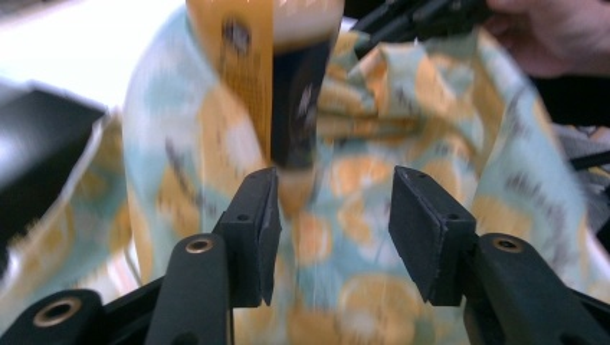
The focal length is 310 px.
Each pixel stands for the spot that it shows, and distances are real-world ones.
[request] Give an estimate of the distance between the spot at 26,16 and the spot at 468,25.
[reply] Roughly 45.9 centimeters in a straight line.
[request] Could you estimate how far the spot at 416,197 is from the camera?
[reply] Maybe 8.0 centimeters.
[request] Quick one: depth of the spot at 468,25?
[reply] Estimated at 19.1 centimeters.
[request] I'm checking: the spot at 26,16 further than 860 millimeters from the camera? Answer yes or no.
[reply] No
